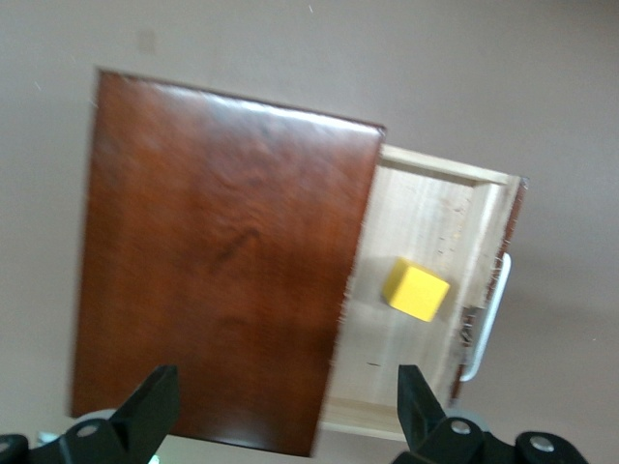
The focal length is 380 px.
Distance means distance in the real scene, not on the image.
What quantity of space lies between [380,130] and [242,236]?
0.157 meters

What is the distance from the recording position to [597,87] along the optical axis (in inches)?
20.54

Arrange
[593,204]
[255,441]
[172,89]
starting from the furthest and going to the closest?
[593,204]
[255,441]
[172,89]

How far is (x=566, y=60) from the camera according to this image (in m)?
0.515

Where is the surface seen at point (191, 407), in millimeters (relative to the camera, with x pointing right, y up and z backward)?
(-123, -174, -379)

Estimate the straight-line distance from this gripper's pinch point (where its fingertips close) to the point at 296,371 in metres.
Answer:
0.219

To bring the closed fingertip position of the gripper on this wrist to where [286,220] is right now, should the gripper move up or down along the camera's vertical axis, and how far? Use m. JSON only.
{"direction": "up", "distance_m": 0.076}

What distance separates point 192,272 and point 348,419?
259 millimetres

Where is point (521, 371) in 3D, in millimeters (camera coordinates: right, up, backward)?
(336, -218, -597)

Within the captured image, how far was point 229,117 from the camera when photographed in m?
0.328

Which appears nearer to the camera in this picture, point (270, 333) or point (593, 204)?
point (270, 333)

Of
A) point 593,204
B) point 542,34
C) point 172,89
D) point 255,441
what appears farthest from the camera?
point 593,204

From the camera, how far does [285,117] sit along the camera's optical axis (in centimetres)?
32.8

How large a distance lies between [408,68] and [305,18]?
0.156 metres

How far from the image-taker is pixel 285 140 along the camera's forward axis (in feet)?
1.087

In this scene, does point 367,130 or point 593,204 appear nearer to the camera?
point 367,130

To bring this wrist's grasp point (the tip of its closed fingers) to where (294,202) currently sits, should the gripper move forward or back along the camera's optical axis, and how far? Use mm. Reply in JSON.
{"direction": "forward", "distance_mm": 177}

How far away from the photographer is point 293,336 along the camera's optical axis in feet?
1.197

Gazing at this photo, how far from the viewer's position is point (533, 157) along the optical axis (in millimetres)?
538

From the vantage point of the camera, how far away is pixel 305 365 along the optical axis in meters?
0.370

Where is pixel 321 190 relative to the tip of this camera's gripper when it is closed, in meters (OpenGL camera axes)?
(0.019, 0.103, -0.175)

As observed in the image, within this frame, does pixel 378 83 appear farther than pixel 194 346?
Yes

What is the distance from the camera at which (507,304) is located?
577 millimetres

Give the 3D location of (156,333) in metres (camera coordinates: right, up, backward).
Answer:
(-0.153, -0.096, -0.365)

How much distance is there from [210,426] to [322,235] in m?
0.230

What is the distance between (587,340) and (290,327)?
51.5 centimetres

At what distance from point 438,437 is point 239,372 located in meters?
0.302
